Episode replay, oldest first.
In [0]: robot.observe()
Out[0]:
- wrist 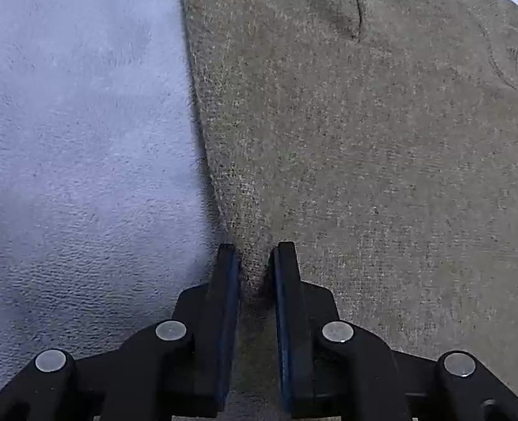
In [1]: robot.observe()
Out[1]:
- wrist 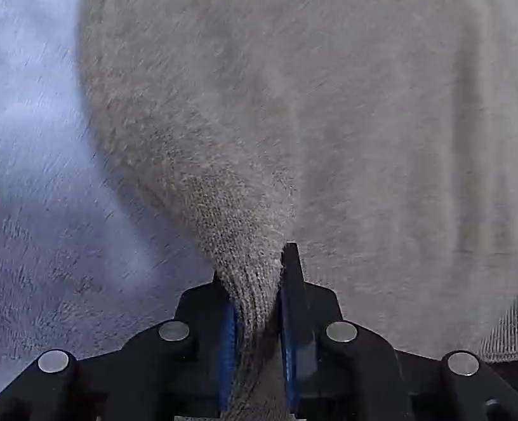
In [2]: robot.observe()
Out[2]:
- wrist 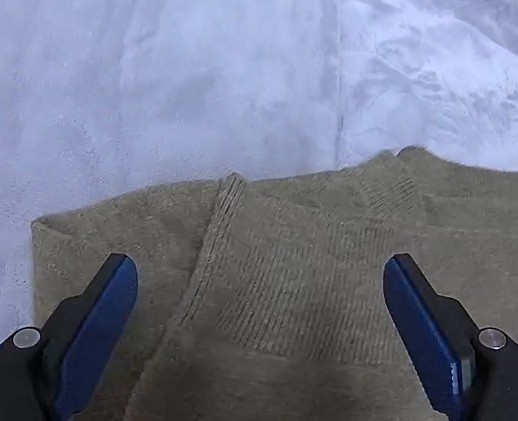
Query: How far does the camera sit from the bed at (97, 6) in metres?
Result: 0.202 meters.
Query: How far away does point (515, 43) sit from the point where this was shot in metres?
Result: 0.306 meters.
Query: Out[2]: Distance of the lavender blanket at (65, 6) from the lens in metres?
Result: 0.195 meters.
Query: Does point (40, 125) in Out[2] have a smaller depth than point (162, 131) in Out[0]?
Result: No.
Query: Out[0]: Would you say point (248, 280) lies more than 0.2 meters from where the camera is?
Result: No.
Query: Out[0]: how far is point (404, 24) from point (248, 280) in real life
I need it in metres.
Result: 0.146 meters.
